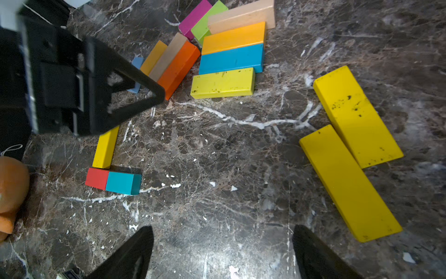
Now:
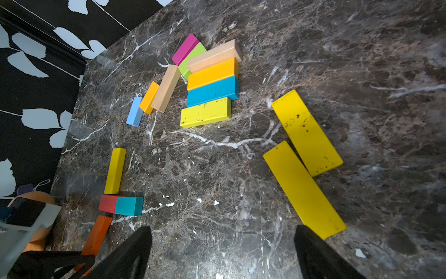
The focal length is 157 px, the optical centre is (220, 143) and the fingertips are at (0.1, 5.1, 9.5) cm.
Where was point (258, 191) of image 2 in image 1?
[287, 180]
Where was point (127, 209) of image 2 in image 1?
[121, 187]
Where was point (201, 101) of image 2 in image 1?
[219, 69]
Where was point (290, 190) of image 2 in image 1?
[333, 181]
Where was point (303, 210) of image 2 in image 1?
[348, 206]
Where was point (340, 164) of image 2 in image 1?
[397, 158]
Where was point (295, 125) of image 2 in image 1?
[345, 107]
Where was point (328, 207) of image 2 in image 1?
[381, 205]
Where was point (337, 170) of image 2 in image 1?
[388, 164]
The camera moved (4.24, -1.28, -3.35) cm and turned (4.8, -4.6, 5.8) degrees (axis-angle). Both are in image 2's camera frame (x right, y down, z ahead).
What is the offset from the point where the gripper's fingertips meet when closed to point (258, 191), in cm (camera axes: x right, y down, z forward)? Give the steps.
Match in image 1: (287, 180)
Lens distortion: small
Corrected for the turn = (287, 180) rotated by (-4.8, 4.6, -5.8) degrees = (309, 188)
Disparity in x = 309 − 258 = 51 px
Pixels from centre = 309 − 220 = 89 px
Depth = (focal length × move right − pixels from centre × move ahead) ÷ disparity = (157 × 4.24 − 89 × (-3.35)) ÷ 51 = (665.68 − (-298.15)) ÷ 51 = 963.83 ÷ 51 = 18.9 cm
Right of the camera ≈ 4.6 cm
Down from the camera ≈ 5.4 cm
From the fingertips = (right, down, depth) − fingertips = (4.6, 5.4, 18.9) − (0.1, 5.1, 9.5) = (4.5, 0.3, 9.4) cm
Between the fingers? no
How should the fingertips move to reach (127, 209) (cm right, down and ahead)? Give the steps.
Match in image 1: (121, 187)
Lens distortion: small
Corrected for the turn = (121, 187) rotated by (-4.8, 4.6, -5.8) degrees = (141, 208)
Disparity in x = 141 − 127 = 14 px
Pixels from centre = 141 − 220 = -79 px
Depth = (focal length × move right − pixels from centre × move ahead) ÷ disparity = (157 × 4.24 − (-79) × (-3.35)) ÷ 14 = (665.68 − 264.65) ÷ 14 = 401.03 ÷ 14 = 28.6 cm
Right of the camera ≈ -17.0 cm
Down from the camera ≈ 11.2 cm
From the fingertips = (right, down, depth) − fingertips = (-17.0, 11.2, 28.6) − (0.1, 5.1, 9.5) = (-17.1, 6.1, 19.1) cm
Between the fingers? no
